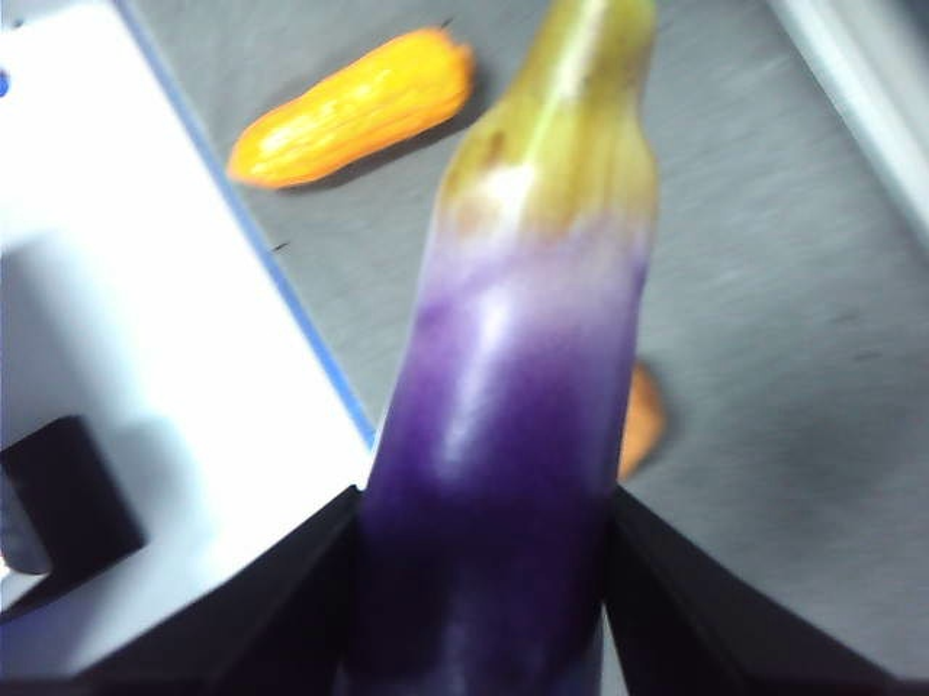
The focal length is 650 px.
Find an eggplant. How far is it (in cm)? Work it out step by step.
Position in the image: (510, 421)
Edge pixels: (410, 337), (632, 364)
Apparent size = sqrt((632 - 410)**2 + (364 - 337)**2) = 224 px
Real size ~ 3.5 cm
Distance from the camera = focal length * real size / apparent size = 650 * 3.5 / 224 = 10.2 cm
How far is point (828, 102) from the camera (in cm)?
37.0
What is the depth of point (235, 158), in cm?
35.5
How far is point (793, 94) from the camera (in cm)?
37.1
